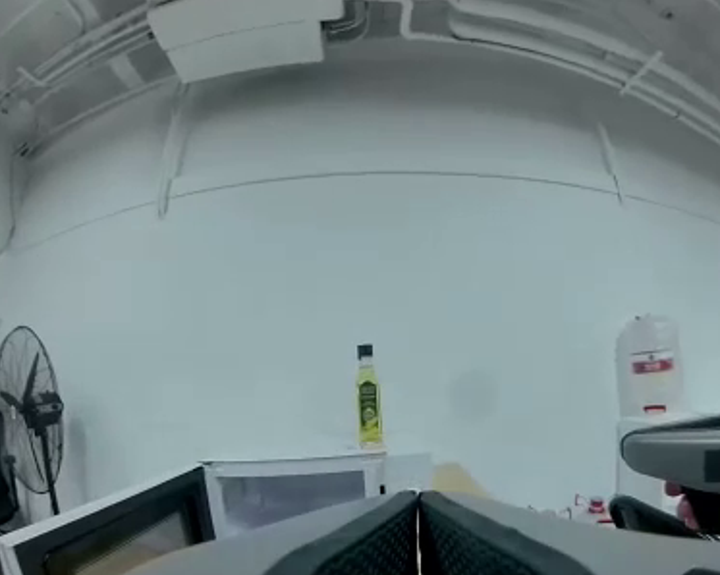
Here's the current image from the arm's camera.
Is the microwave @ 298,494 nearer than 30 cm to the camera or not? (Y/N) N
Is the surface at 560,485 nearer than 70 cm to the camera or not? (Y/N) N
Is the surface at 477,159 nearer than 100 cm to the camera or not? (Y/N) N
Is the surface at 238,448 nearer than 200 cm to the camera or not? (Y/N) Y
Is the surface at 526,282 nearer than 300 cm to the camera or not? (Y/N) Y
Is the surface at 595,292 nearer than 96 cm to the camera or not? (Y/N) N
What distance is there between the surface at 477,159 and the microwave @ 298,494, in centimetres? 170.2
